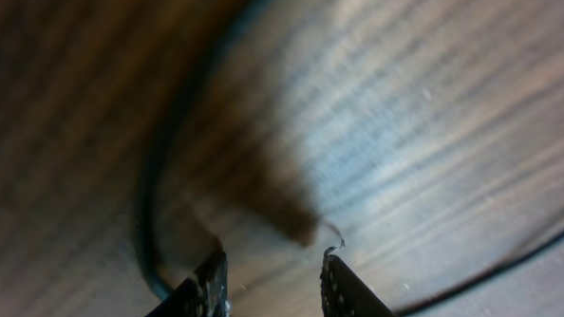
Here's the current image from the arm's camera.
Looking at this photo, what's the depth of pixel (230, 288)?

0.11 meters

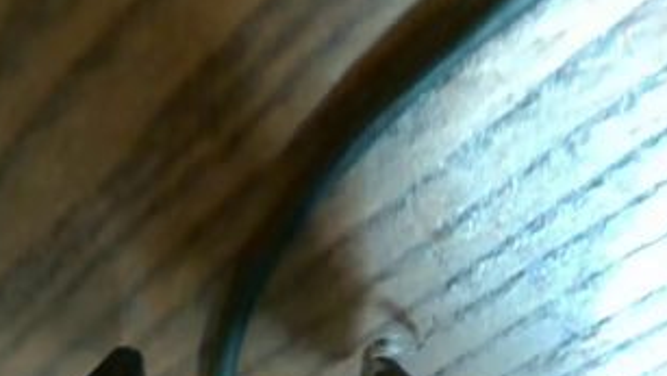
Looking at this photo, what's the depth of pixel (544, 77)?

0.08 meters

